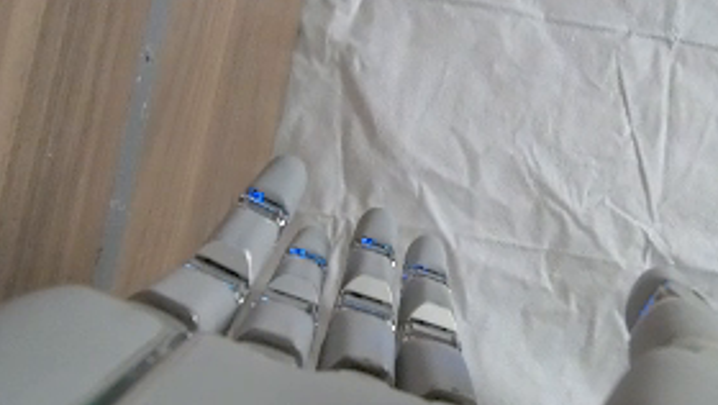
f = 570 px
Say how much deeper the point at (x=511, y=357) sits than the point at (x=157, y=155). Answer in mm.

Relative to the camera, the point at (x=511, y=357) is deeper than the point at (x=157, y=155) by 196 millimetres.

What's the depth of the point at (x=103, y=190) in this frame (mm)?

The point at (x=103, y=190) lies at roughly 257 millimetres from the camera.

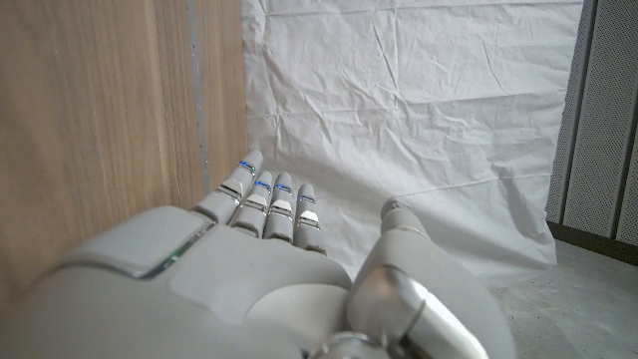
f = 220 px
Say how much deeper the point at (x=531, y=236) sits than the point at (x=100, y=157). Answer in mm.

Relative to the camera, the point at (x=531, y=236) is deeper than the point at (x=100, y=157) by 520 millimetres.

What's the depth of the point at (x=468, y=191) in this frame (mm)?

The point at (x=468, y=191) lies at roughly 613 millimetres from the camera.

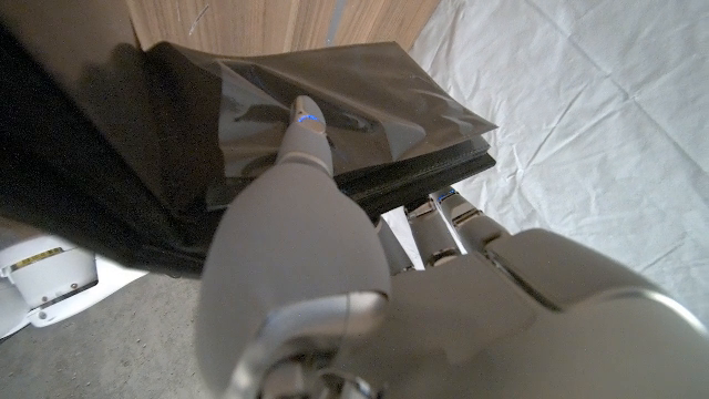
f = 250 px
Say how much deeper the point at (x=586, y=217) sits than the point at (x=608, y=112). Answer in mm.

Relative to the camera, the point at (x=586, y=217) is deeper than the point at (x=608, y=112) by 71 millimetres.

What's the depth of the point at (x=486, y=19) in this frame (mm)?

The point at (x=486, y=19) lies at roughly 459 millimetres from the camera.

